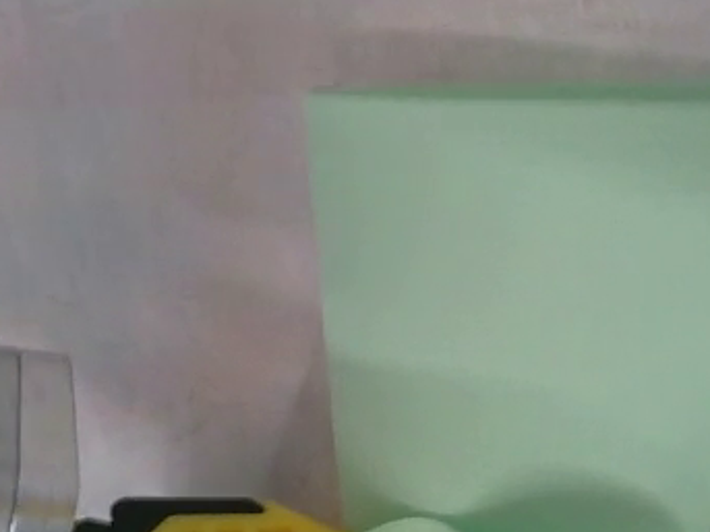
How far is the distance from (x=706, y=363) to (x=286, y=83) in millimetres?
120

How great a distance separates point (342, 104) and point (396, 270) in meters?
0.041

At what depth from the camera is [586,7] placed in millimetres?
154

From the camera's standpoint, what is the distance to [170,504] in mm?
206

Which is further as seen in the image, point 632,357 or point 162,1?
point 162,1

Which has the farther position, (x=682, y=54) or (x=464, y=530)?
(x=464, y=530)

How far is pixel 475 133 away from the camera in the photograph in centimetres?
17.5

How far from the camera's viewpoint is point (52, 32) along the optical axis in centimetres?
27.1

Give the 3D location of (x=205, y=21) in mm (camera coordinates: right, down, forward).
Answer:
(-39, -64, 223)

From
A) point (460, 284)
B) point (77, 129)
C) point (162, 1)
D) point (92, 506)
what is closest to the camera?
point (460, 284)

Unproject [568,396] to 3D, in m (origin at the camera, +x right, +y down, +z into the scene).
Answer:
(0.045, 0.028, 0.169)

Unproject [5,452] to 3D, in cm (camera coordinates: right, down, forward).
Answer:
(-5.7, 3.0, 13.3)

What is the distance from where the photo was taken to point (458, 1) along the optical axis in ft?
0.565

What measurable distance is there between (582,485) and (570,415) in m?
0.016

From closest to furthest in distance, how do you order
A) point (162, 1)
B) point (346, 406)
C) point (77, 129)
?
1. point (346, 406)
2. point (162, 1)
3. point (77, 129)

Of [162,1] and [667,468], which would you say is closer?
[667,468]

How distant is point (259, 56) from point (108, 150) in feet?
0.244

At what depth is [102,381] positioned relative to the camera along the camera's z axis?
0.290 metres

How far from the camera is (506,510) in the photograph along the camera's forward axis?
185 millimetres

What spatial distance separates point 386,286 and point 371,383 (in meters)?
0.026

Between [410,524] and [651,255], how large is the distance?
0.304 ft

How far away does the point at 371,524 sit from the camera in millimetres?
214

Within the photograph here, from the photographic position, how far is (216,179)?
23.2cm
